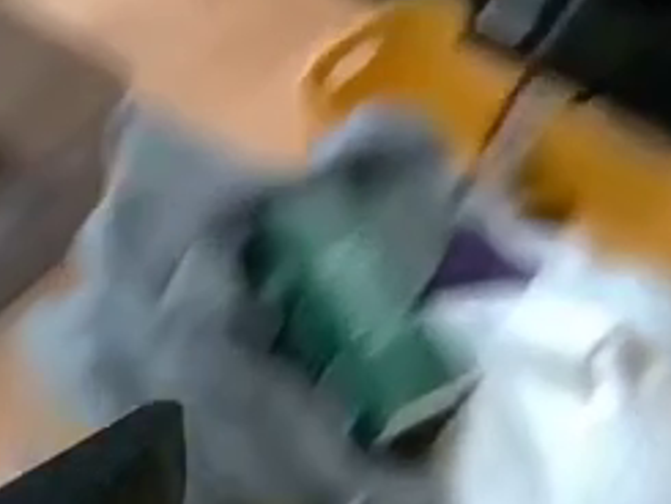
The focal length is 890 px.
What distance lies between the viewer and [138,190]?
26.9cm

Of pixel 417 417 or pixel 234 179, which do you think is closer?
pixel 417 417

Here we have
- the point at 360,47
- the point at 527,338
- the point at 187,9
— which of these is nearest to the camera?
the point at 527,338

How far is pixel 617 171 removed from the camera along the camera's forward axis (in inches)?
19.19

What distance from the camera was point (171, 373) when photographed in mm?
236

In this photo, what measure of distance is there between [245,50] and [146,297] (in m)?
0.34

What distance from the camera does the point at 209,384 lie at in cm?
23.6

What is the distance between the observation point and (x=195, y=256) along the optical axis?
26.6 centimetres

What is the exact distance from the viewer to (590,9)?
351 mm

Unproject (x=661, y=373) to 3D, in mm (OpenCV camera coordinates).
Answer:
(105, 39, 284)

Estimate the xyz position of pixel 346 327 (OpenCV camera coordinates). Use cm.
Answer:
(0.3, 2.1, 25.0)

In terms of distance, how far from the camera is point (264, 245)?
0.27 metres

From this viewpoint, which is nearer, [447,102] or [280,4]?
[447,102]

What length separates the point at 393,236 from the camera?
329 mm

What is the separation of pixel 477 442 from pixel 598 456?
34 millimetres

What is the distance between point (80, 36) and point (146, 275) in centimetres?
32.5

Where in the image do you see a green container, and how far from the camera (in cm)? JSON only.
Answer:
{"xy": [343, 313], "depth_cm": 25.2}

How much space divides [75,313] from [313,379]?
2.82 inches
